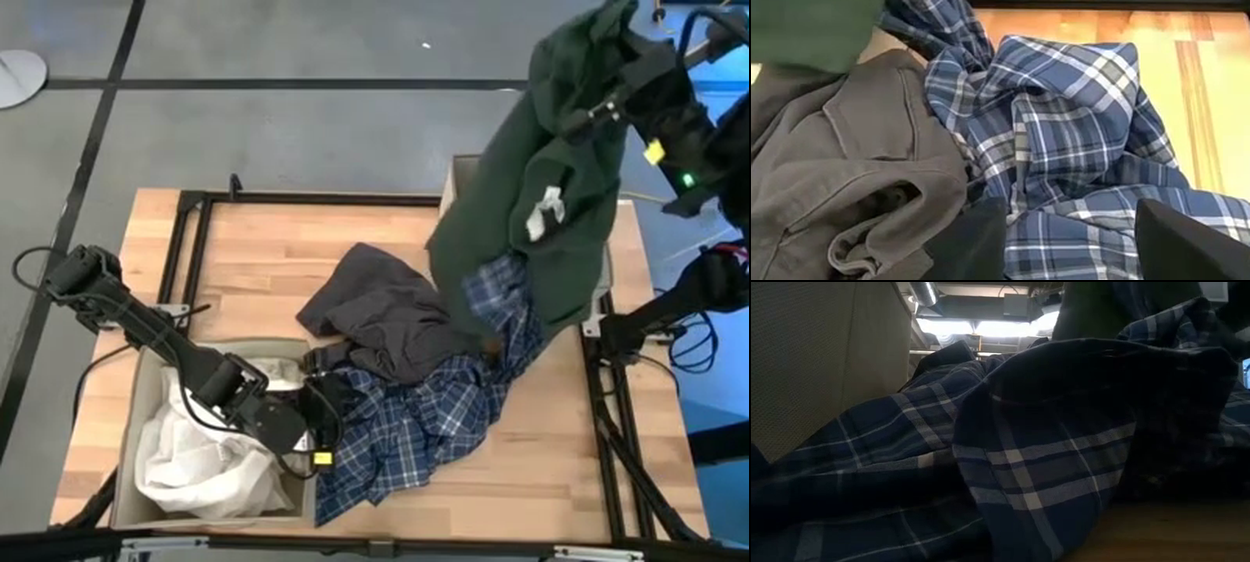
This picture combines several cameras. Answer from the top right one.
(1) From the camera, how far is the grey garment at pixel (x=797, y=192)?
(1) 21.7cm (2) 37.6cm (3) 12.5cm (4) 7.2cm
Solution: 1
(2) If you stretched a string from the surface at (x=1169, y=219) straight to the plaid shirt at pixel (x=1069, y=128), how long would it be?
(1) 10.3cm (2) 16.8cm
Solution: 2
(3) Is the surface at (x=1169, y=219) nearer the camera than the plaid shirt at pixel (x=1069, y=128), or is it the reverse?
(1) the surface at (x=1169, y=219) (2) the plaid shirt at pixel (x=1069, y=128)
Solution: 1
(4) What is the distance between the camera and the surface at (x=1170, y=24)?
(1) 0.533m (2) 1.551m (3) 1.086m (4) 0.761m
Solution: 1
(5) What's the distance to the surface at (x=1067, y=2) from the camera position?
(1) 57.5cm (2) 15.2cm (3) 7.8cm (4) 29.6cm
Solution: 1
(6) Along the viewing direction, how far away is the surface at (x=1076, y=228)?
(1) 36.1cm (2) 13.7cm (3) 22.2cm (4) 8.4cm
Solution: 3
